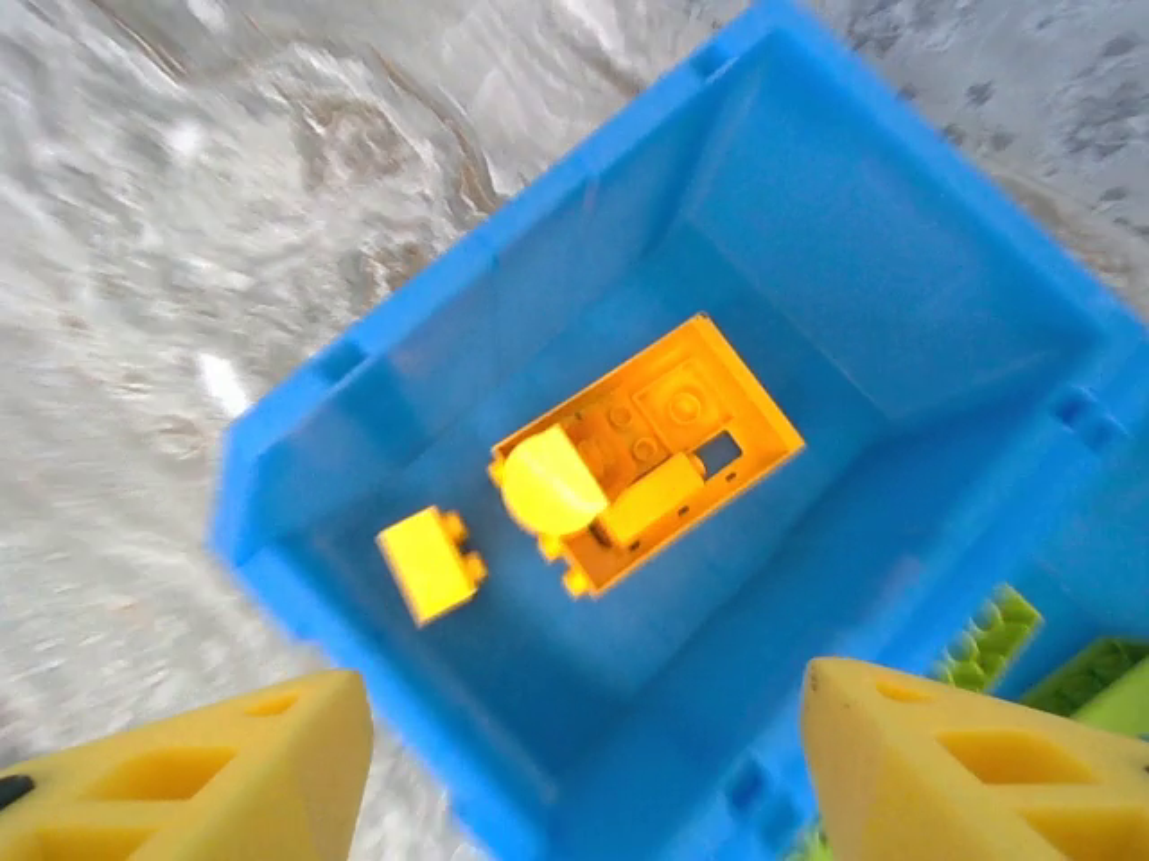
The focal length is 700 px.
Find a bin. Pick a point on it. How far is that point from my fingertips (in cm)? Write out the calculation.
Where the fingertips would meet: pixel (584, 696), depth ≈ 9.3 cm
Bin: pixel (844, 234), depth ≈ 24.4 cm
Forward = object depth - fingertip depth = 24.4 - 9.3 = 15.1 cm
Right of the fingertips ≈ 9.2 cm
Down from the fingertips ≈ -10.4 cm
Distance = √(forward² + right² + down²) = √(15.1² + 9.2² + (-10.4)²) = 20.5 cm
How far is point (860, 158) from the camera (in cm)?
21.6
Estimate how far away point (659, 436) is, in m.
0.273
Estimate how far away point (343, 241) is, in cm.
29.7
